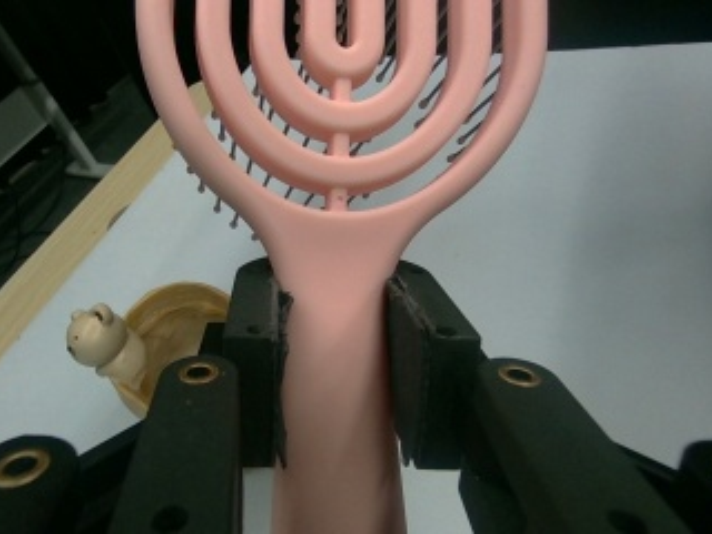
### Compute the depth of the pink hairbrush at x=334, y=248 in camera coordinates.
The pink hairbrush at x=334, y=248 is at a depth of 81 millimetres.

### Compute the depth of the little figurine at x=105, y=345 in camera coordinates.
The little figurine at x=105, y=345 is at a depth of 214 millimetres.

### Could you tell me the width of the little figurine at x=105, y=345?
A gripper closing on the little figurine at x=105, y=345 needs an opening of about 24 millimetres.

